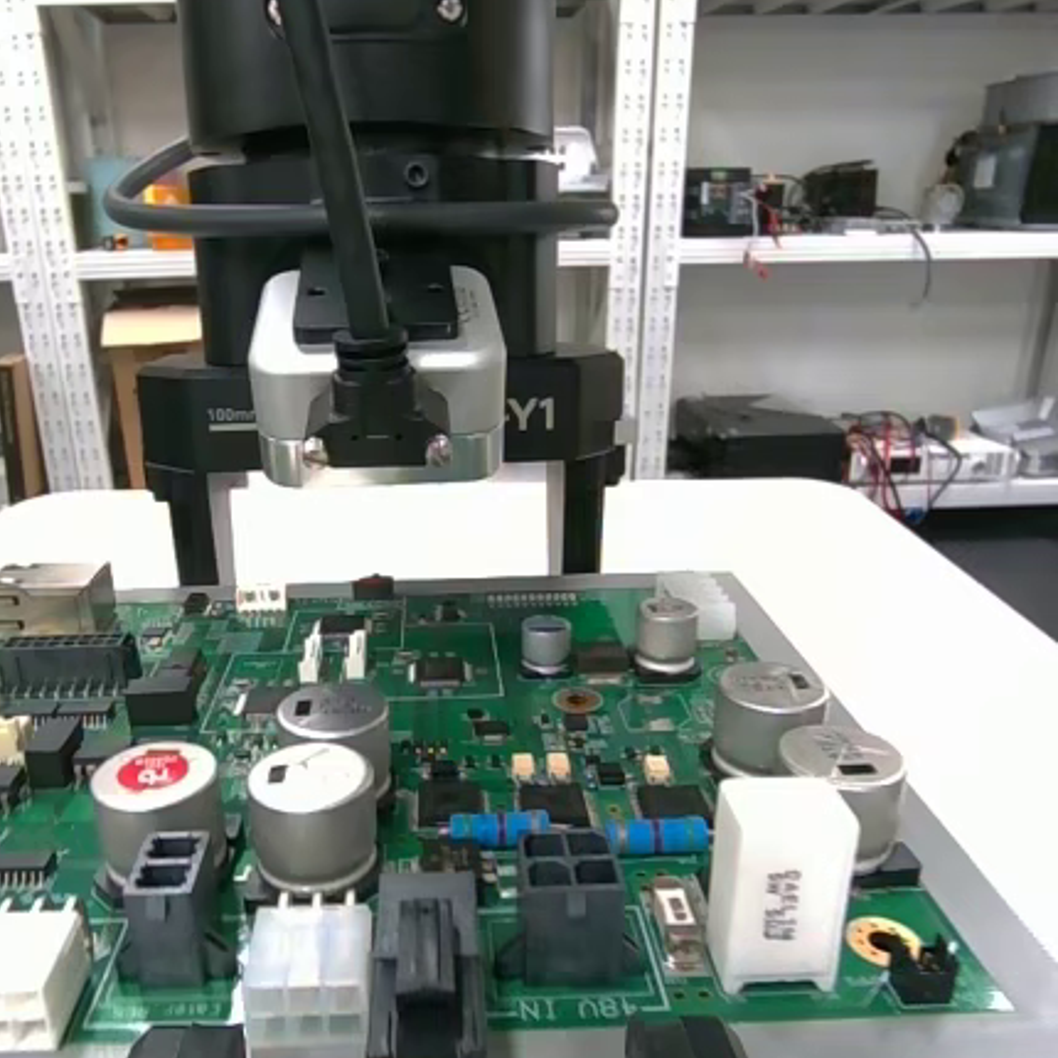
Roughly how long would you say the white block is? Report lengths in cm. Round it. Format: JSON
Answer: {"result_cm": 3}
